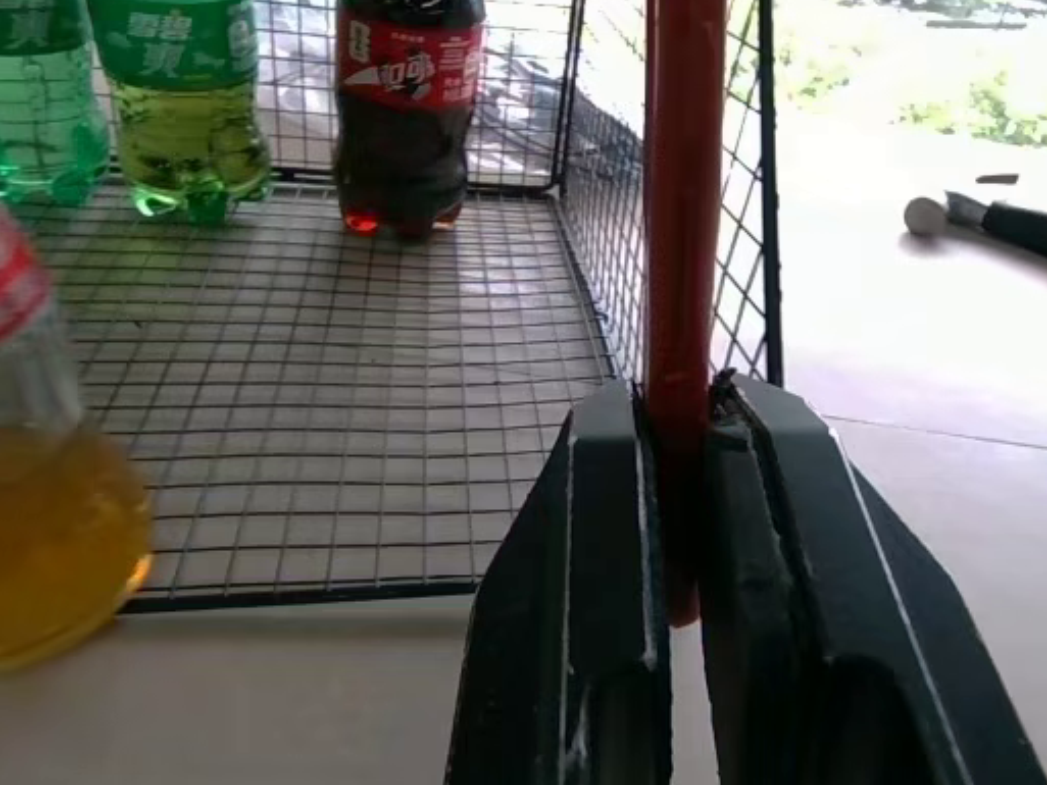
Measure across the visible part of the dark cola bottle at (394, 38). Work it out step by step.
Physical span ≈ 5.7 cm
Opposite edges: (337, 38), (480, 40)
Span in the image = √((480 − 337)² + (40 − 38)²) = 143 px
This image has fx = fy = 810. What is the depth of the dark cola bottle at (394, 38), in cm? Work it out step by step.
Depth = focal length × physical span / span in the image = 810 × 5.7 / 143 = 32.3 cm
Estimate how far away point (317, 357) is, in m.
0.301
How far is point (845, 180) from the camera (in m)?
0.573
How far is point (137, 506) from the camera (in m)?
0.213
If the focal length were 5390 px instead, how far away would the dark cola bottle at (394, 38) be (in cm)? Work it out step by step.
Depth = focal length × physical span / span in the image = 5390 × 5.7 / 143 = 214.8 cm
